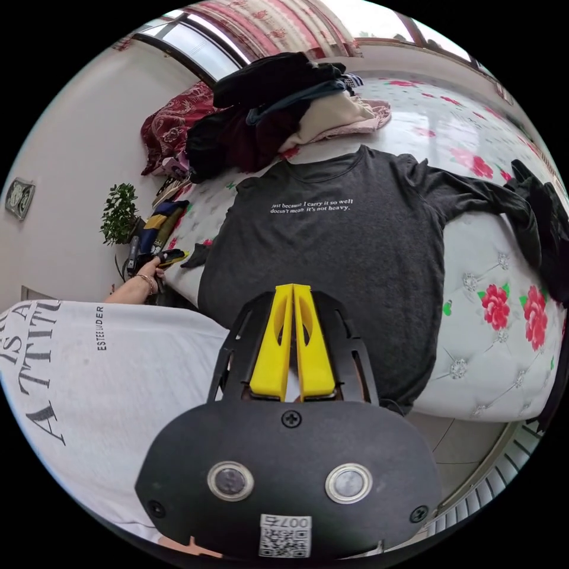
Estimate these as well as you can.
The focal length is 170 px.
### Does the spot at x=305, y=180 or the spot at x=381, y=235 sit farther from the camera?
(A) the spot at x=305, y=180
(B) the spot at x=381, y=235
(A)

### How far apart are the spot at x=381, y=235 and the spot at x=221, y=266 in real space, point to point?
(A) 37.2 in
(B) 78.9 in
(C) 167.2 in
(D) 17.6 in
(D)

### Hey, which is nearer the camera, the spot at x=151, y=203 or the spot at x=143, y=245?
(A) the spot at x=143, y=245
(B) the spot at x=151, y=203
(A)

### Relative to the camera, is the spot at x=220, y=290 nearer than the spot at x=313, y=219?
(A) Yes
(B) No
(B)

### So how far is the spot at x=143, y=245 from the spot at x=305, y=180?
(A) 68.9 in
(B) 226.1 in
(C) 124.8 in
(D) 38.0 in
(D)

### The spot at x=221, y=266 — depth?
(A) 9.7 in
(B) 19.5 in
(B)

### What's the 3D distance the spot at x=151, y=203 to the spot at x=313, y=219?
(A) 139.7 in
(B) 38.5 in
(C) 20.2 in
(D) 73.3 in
(D)

